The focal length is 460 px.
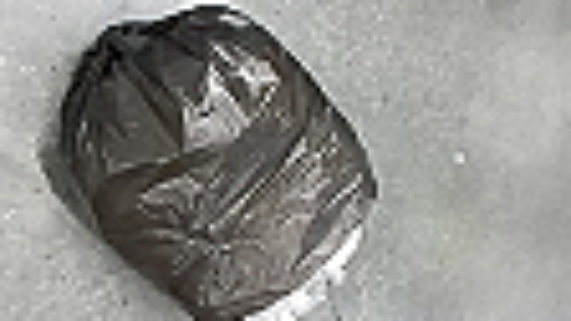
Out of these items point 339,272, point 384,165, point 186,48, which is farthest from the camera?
point 384,165

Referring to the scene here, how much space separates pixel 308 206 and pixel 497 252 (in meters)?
0.80

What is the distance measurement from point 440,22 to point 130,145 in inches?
28.87

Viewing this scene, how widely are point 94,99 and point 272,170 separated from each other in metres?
0.19

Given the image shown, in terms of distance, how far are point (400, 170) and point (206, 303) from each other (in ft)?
1.64

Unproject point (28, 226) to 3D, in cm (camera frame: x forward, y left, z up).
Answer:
(51.9, 29.6, -7.6)

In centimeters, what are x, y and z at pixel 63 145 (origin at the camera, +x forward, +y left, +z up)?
(53.4, 26.2, 1.8)

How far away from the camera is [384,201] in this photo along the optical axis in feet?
2.89

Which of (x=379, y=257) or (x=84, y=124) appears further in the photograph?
(x=379, y=257)

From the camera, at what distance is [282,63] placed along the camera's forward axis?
0.47m

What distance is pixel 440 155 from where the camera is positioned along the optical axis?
38.23 inches

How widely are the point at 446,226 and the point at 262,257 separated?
604mm

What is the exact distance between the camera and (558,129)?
1266mm

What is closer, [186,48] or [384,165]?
[186,48]

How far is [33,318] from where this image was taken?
1.730ft

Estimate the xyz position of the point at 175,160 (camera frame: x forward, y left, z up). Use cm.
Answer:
(42.7, 10.2, 0.0)

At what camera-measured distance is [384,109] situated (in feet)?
2.82

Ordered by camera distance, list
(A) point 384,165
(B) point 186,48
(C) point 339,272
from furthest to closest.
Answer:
1. (A) point 384,165
2. (C) point 339,272
3. (B) point 186,48

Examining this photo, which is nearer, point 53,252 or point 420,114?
point 53,252

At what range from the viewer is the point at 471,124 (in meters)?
1.03

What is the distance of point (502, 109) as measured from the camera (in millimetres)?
1093

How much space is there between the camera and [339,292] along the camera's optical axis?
833 mm

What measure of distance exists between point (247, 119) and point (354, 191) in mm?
175
